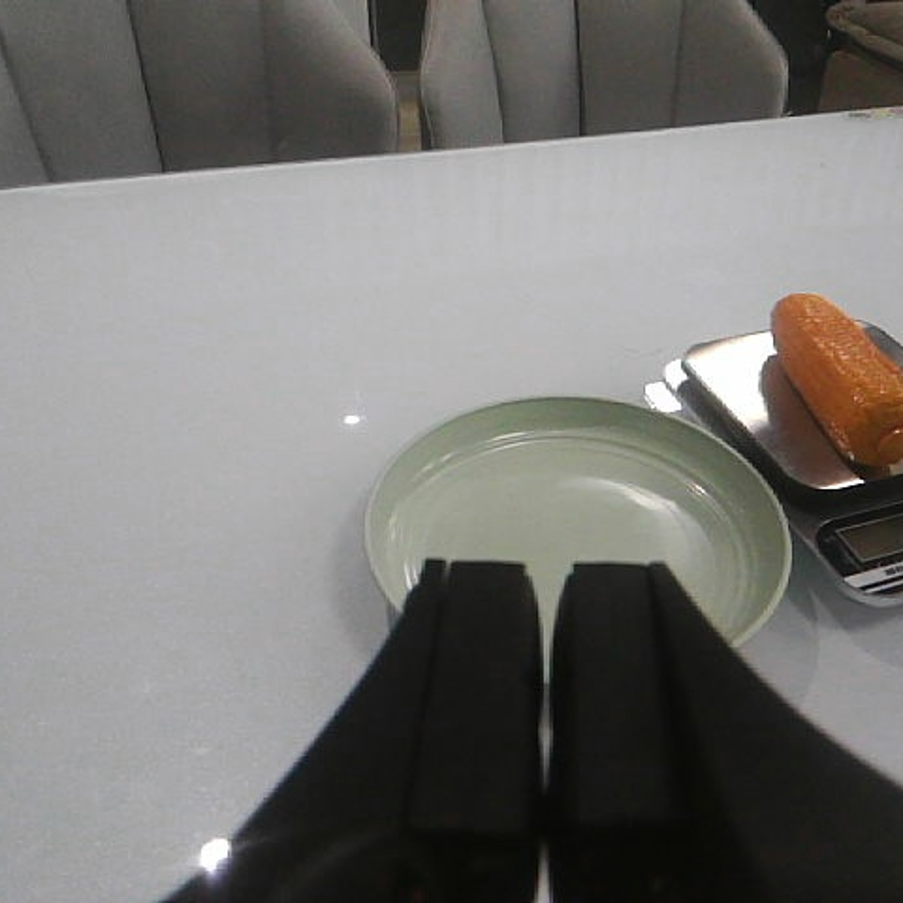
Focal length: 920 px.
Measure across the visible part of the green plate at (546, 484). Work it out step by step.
Actual size ~ 19.5 cm
Edges: (370, 509), (785, 526)
Size in pixels = sqrt((785 - 370)**2 + (526 - 509)**2) = 415 px
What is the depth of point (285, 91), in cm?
107.2
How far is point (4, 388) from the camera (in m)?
0.555
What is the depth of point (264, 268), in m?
0.694
